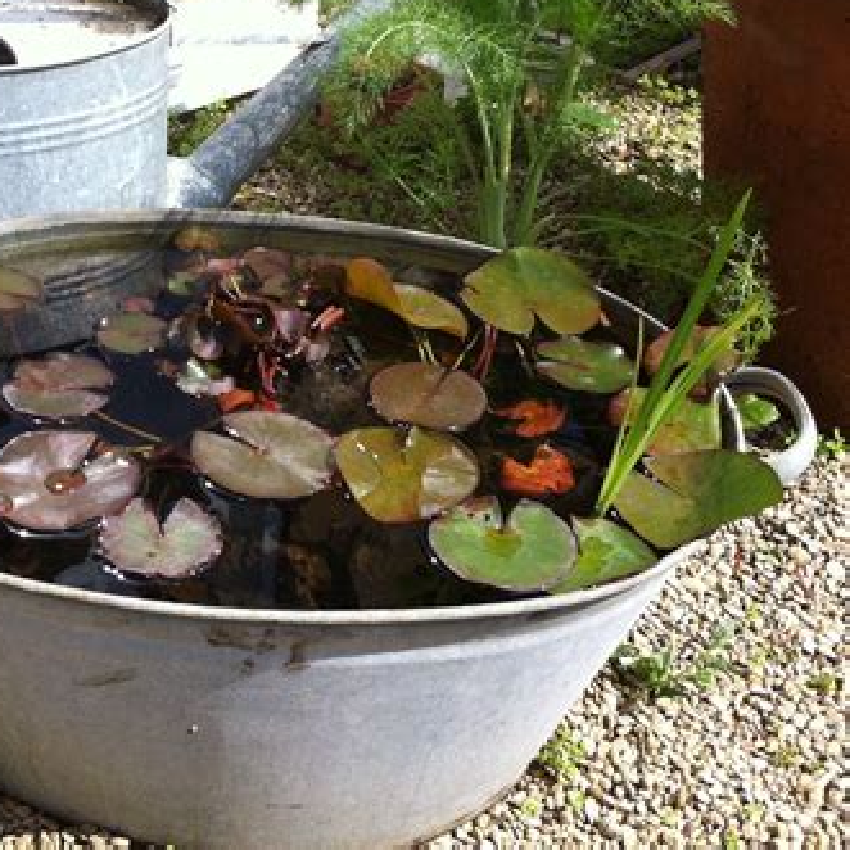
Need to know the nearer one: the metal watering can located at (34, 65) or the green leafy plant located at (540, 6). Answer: The metal watering can
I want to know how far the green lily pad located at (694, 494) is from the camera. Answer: 129 cm
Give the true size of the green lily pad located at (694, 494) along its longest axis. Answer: 9 cm
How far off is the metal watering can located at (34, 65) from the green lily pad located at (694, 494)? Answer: 50 cm
